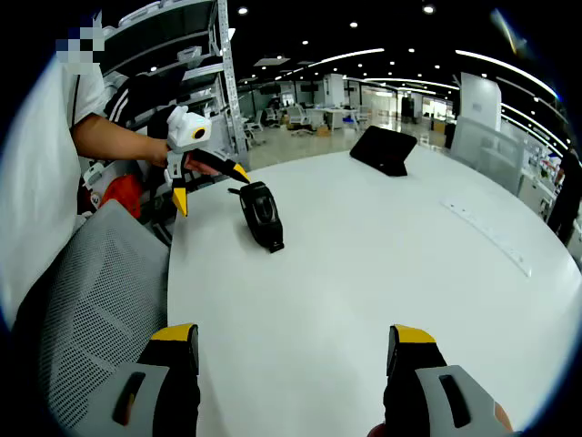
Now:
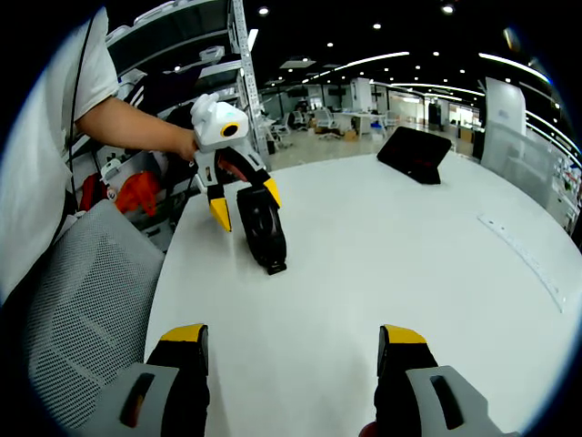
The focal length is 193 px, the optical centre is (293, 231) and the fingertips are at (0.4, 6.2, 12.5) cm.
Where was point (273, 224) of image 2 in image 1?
[272, 212]
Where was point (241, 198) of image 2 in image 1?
[245, 193]
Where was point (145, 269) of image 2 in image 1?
[154, 262]
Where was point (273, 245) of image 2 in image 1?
[271, 230]
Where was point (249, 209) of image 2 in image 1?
[253, 200]
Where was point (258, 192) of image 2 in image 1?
[259, 187]
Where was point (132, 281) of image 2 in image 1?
[142, 274]
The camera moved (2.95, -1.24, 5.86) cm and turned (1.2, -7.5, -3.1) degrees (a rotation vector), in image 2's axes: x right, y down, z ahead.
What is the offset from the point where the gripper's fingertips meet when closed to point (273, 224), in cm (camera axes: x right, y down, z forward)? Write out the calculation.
In image 1: (272, 212)
Lens distortion: small
With the camera's turn undone = (272, 212) rotated by (-1.2, 7.5, 3.1) degrees = (298, 216)
Parallax in x = 298 − 273 = 25 px
Pixels from centre = 298 − 293 = 5 px
Depth = (focal length × move right − pixels from centre × move ahead) ÷ parallax = (193 × 2.95 − 5 × 5.86) ÷ 25 = (569.35 − 29.3) ÷ 25 = 540.05 ÷ 25 = 21.6 cm
Right of the camera = (x − centre x) × depth ÷ focal length = (273 − 293) × 21.6 ÷ 193 = -2.2 cm
Down from the camera = (y − centre y) × depth ÷ focal length = (224 − 231) × 21.6 ÷ 193 = -0.8 cm
From the fingertips = (right, down, depth) − fingertips = (-2.2, -0.8, 21.6) − (0.4, 6.2, 12.5) = (-2.6, -7.0, 9.1) cm
Would closing now pinch that exact spot? no
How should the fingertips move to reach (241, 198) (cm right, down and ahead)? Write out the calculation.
In image 1: (245, 193)
Lens distortion: small
With the camera's turn undone = (245, 193) rotated by (-1.2, 7.5, 3.1) degrees = (273, 196)
Parallax in x = 273 − 241 = 32 px
Pixels from centre = 273 − 293 = -20 px
Depth = (focal length × move right − pixels from centre × move ahead) ÷ parallax = (193 × 2.95 − (-20) × 5.86) ÷ 32 = (569.35 − (-117.2)) ÷ 32 = 686.55 ÷ 32 = 21.5 cm
Right of the camera ≈ -6.0 cm
Down from the camera ≈ -3.8 cm
From the fingertips = (right, down, depth) − fingertips = (-6.0, -3.8, 21.5) − (0.4, 6.2, 12.5) = (-6.4, -10.0, 9.0) cm
Would closing now pinch that exact spot? no
